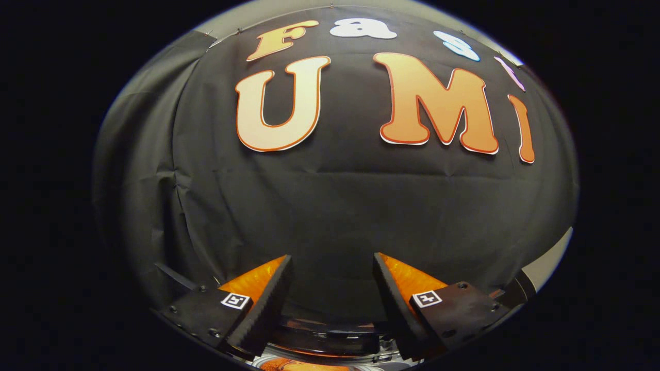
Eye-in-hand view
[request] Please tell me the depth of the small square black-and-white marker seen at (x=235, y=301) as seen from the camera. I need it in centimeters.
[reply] About 6.1 centimeters from the camera.
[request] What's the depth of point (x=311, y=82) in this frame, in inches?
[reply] Maybe 11.8 inches.
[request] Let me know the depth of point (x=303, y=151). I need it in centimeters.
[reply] Roughly 34.2 centimeters from the viewpoint.
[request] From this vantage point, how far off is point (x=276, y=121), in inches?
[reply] Maybe 13.3 inches.
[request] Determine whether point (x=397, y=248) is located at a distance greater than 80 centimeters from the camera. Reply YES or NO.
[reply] NO
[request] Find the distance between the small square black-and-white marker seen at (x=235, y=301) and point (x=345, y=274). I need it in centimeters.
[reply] Approximately 39.9 centimeters.
